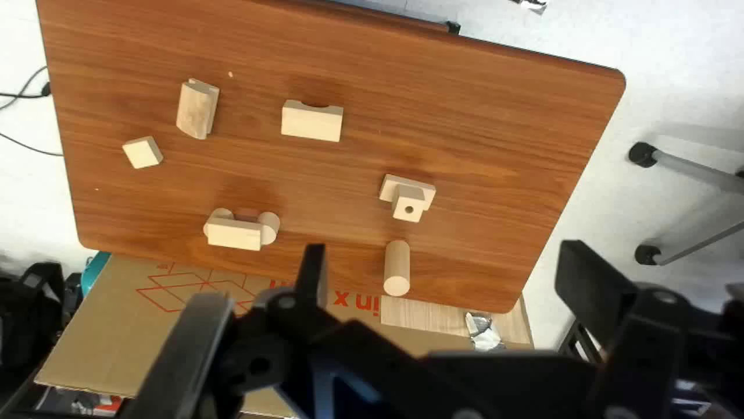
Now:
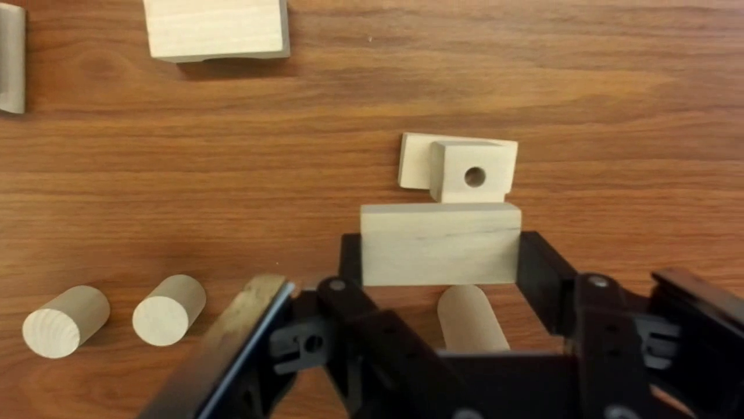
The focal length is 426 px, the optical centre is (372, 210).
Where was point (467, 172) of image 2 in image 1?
[406, 207]
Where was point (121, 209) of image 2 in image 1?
[247, 180]
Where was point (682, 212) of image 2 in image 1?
[507, 229]
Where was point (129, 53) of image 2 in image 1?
[263, 115]
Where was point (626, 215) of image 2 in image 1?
[481, 225]
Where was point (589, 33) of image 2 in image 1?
[481, 147]
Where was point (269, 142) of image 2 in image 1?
[322, 165]
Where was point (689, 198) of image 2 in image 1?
[511, 224]
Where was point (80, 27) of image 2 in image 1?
[242, 99]
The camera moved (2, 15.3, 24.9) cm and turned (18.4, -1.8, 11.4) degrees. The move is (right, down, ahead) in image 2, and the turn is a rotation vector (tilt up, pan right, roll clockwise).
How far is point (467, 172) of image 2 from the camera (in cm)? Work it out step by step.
Match in image 1: (406, 207)
Lens distortion: small
Corrected for the turn = (406, 207) rotated by (-18.4, 1.8, -11.4) degrees = (434, 339)
Disparity in y = 339 − 172 = 167 px
Pixels from centre = 339 − 210 = 129 px
Depth = (focal length × move down − pixels from centre × move ahead) ÷ disparity = (426 × 15.3 − 129 × 24.9) ÷ 167 = (6517.8 − 3212.1) ÷ 167 = 3305.7 ÷ 167 = 19.8 cm
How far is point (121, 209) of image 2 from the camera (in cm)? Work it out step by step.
Match in image 1: (247, 180)
Lens distortion: small
Corrected for the turn = (247, 180) rotated by (-18.4, 1.8, -11.4) degrees = (267, 343)
Disparity in x = 267 − 121 = 146 px
Pixels from centre = 267 − 372 = -105 px
Depth = (focal length × move right − pixels from centre × move ahead) ÷ disparity = (426 × 2 − (-105) × 24.9) ÷ 146 = (852 − (-2614.5)) ÷ 146 = 3466.5 ÷ 146 = 23.7 cm
